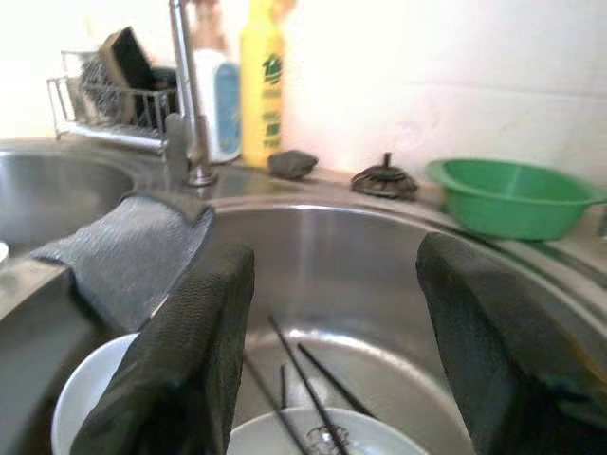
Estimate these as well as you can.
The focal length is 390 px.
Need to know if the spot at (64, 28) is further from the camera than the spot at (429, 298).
Yes.
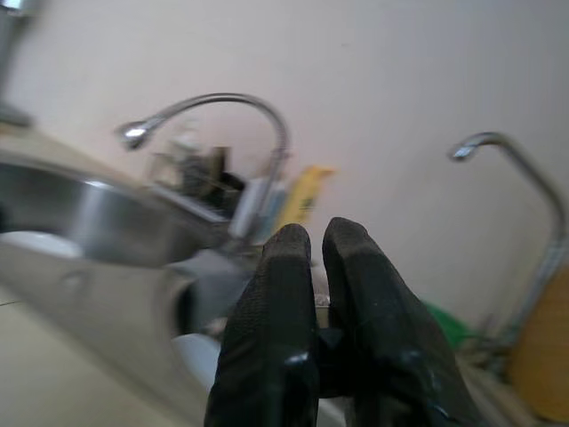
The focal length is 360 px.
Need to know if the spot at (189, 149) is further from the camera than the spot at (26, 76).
No.
